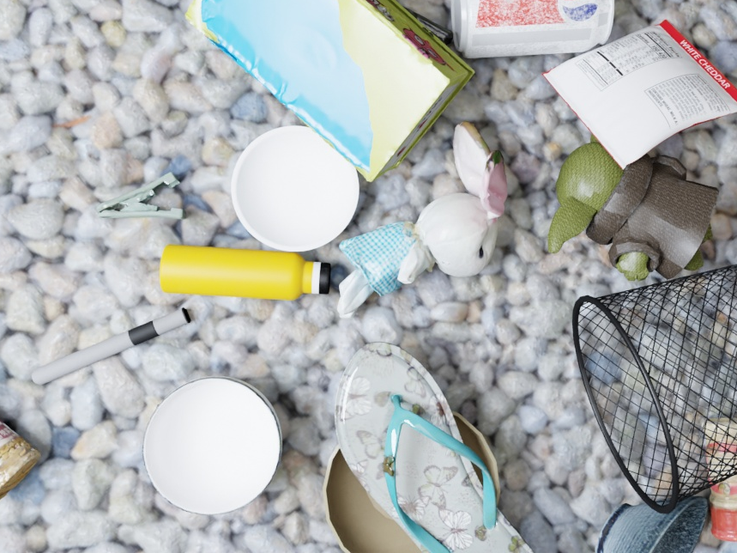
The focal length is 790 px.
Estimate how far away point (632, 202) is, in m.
0.676
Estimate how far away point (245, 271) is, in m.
0.676
